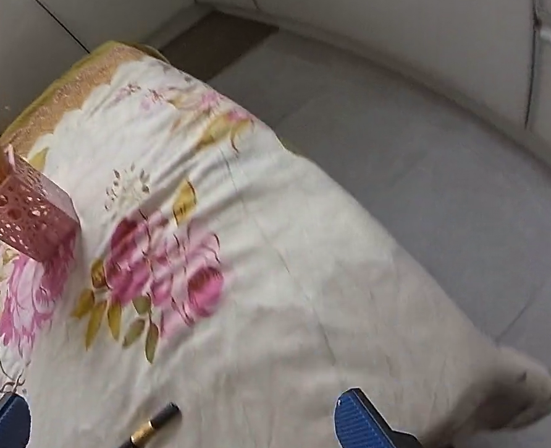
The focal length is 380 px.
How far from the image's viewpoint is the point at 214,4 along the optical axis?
1128 millimetres

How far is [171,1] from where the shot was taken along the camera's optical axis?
1126mm

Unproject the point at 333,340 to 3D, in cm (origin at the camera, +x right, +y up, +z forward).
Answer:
(3.6, -6.6, 21.6)

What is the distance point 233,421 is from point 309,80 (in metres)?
0.80

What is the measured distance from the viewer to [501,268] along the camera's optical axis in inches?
19.88

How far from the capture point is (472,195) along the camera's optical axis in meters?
0.58

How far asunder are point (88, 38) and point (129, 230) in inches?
40.57

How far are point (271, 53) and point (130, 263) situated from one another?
0.84 metres

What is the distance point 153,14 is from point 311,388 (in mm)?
1288

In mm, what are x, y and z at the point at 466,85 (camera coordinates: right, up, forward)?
(336, 243, 566)

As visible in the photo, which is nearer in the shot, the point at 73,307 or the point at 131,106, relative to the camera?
the point at 73,307

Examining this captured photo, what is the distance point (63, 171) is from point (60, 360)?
26.9cm

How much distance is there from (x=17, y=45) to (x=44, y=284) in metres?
0.98

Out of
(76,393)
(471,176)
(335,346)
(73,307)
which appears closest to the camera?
(335,346)

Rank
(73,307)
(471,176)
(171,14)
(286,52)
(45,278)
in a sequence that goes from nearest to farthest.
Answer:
(73,307)
(45,278)
(471,176)
(286,52)
(171,14)

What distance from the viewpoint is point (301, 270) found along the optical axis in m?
0.25

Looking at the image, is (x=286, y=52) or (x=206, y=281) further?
(x=286, y=52)

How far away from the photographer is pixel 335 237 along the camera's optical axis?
0.829 feet

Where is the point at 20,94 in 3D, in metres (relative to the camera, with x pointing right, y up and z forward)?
(-0.771, 0.458, 0.974)

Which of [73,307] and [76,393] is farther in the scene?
[73,307]

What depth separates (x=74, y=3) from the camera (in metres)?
0.93

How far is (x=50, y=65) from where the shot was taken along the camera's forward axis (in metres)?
0.99

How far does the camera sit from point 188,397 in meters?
0.23
